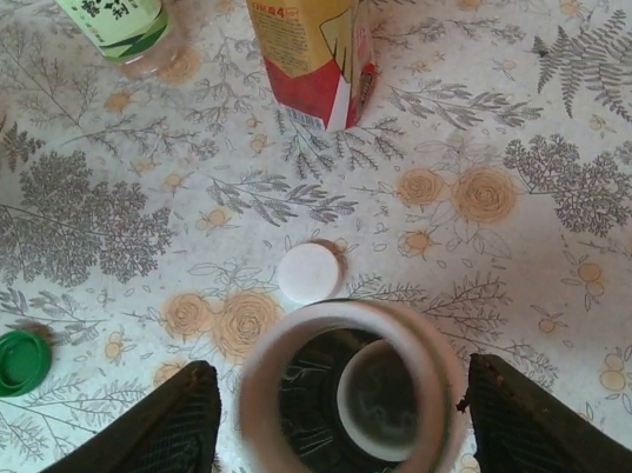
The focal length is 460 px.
Checking: how far is pixel column 392, row 291 from my camera right now? Answer in centimeters. Don't use digits.
twenty-eight centimetres
Camera-to-pixel column 420, row 87 range? Answer in centimeters. Don't use digits.
thirty-three centimetres
Find the real distance, not the image one, between the tabletop at column 567, row 293 and pixel column 532, row 0. Answer in centimeters. Don't use digits.
twenty-two centimetres
depth of the tabletop at column 567, row 293
Answer in centimeters. Don't use digits.
twenty-six centimetres
Find which of pixel column 532, row 0 and pixel column 354, row 272 lies farther from the camera.
pixel column 532, row 0
Report the depth value at pixel column 78, row 177. Answer in centimeters. Don't use digits.
thirty-five centimetres
Of pixel column 293, row 262 and pixel column 240, row 48, which lies nearer to the camera?
pixel column 293, row 262
